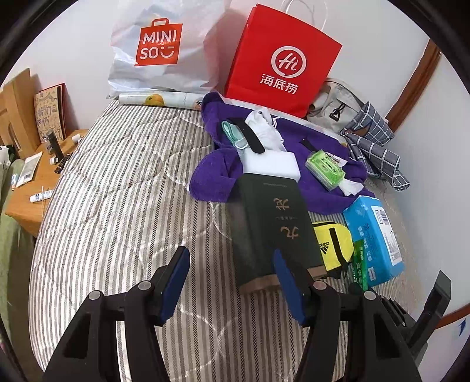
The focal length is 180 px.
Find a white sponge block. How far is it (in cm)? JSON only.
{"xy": [275, 163], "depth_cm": 24.7}
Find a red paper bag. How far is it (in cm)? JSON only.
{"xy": [284, 58], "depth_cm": 29.6}
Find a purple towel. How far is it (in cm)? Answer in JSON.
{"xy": [213, 181], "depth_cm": 21.4}
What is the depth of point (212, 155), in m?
0.23
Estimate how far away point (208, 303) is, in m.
0.17
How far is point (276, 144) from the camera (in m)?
0.28
